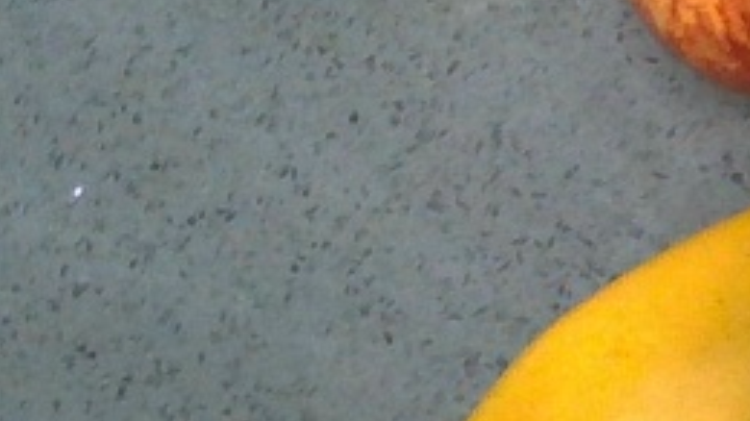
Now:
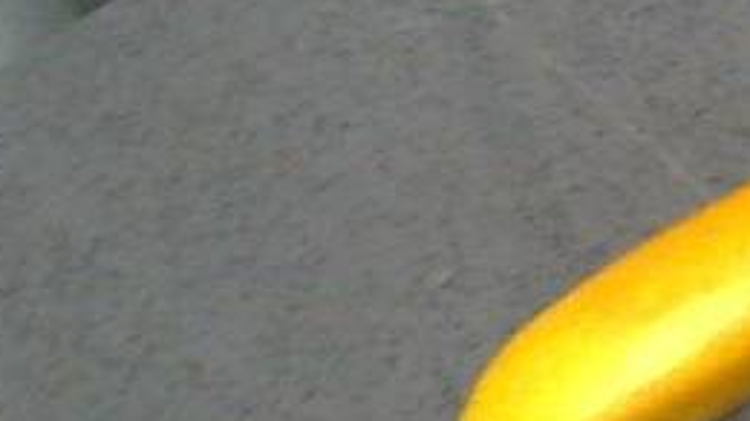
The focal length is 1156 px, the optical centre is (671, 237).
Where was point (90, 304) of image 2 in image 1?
out of view
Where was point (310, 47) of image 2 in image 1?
out of view
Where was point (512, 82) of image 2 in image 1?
out of view
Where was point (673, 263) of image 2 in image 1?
out of view
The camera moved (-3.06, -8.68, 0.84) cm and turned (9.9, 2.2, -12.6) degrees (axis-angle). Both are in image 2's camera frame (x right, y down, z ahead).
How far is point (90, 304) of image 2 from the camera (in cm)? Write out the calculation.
Match in image 1: out of view, so can't triangulate
Estimated depth ≈ 28.7 cm
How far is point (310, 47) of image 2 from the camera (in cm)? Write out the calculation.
Match in image 1: out of view, so can't triangulate
Estimated depth ≈ 33.2 cm
